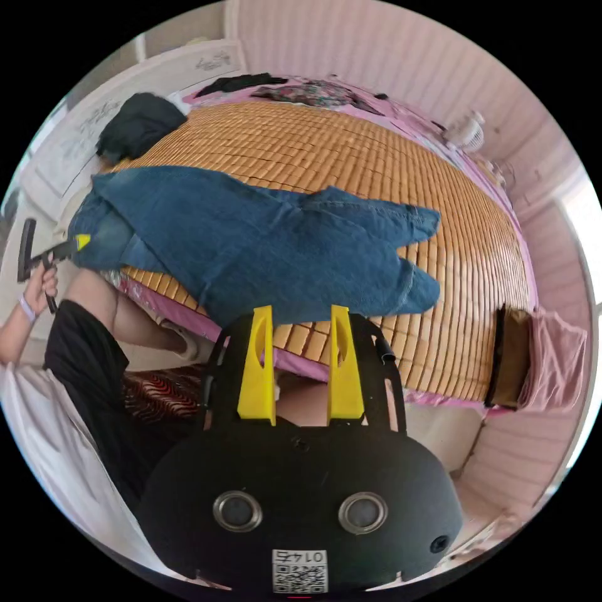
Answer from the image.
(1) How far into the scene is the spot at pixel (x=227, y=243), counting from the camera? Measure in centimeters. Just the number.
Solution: 23.7
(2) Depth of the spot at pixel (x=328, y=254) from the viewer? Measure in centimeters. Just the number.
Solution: 23.8
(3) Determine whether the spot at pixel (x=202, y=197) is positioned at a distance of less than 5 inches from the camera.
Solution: No.
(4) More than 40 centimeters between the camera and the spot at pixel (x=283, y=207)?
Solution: No.
